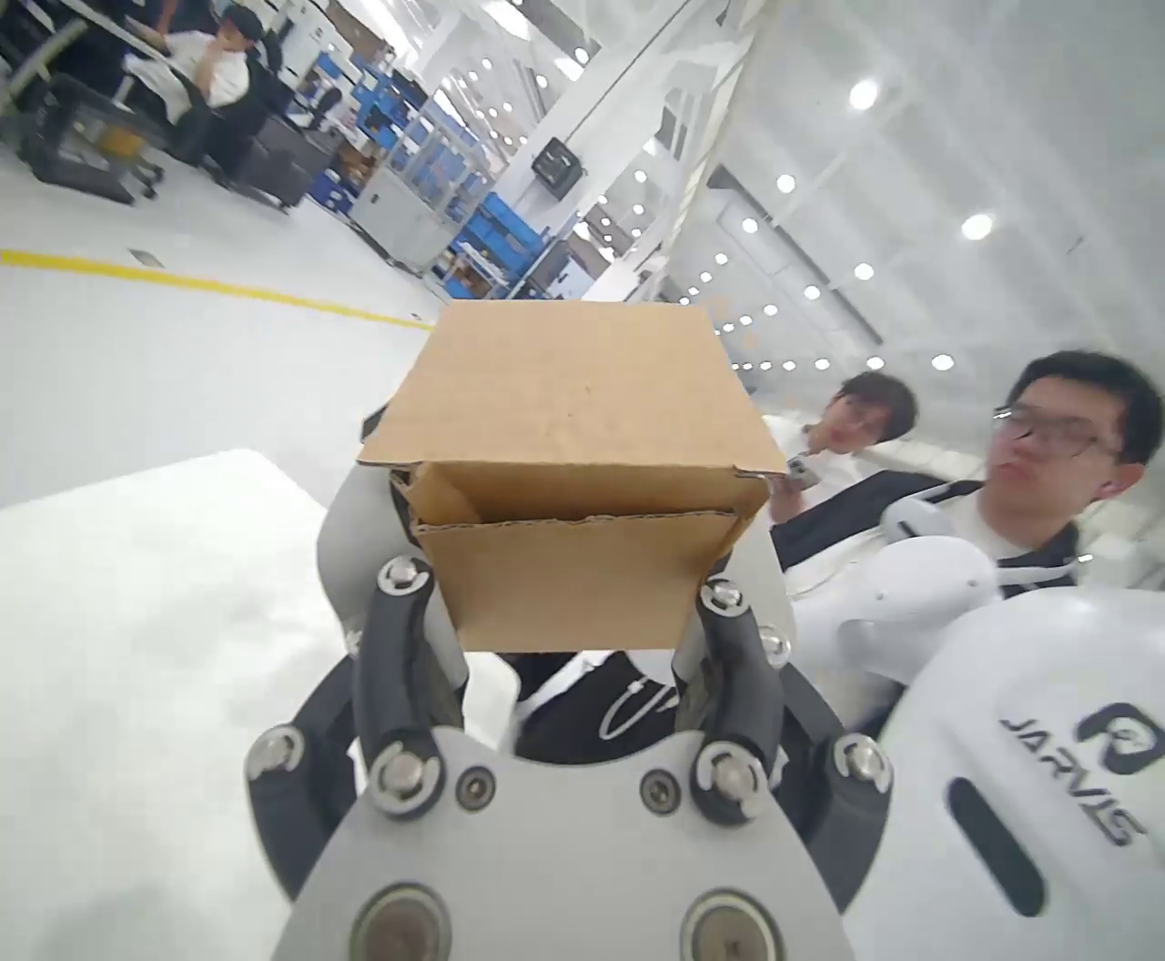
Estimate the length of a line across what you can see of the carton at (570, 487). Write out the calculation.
Real span ≈ 10.4 cm
Endpoints: (569, 301), (572, 648)
Apparent span = √((572 - 569)² + (648 - 301)²) = 347 px
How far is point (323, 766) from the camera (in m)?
0.072
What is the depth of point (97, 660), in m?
0.361
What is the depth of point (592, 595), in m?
0.112
